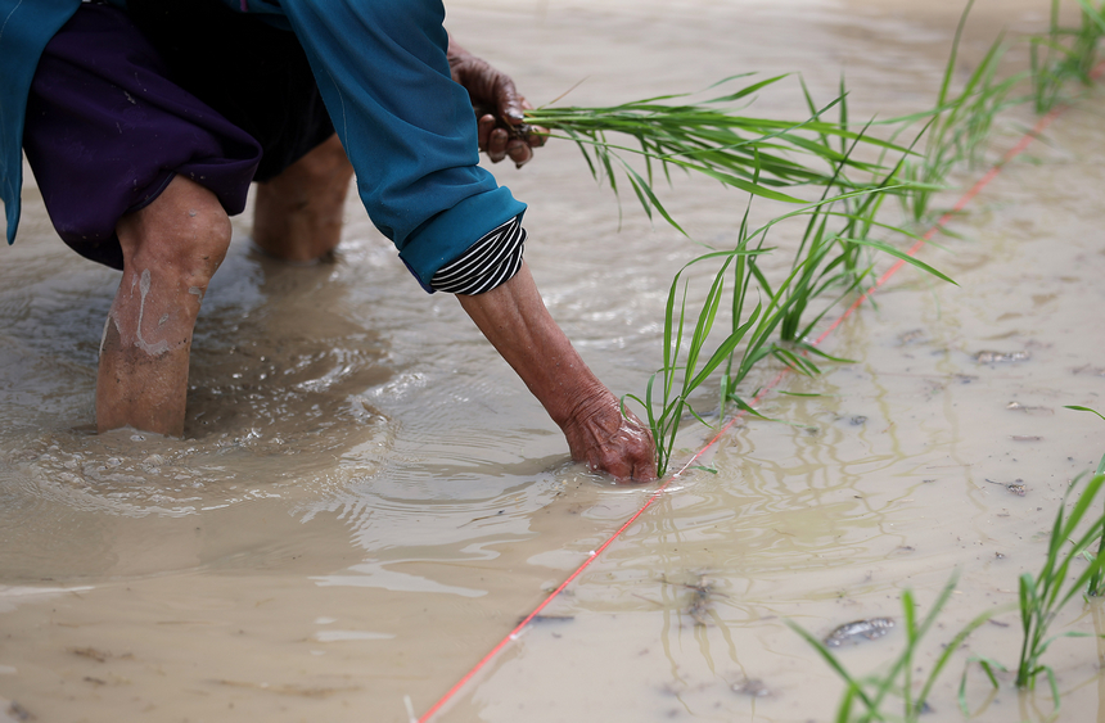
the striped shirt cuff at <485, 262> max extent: 0.10 m
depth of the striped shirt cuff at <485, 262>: 1.26 m
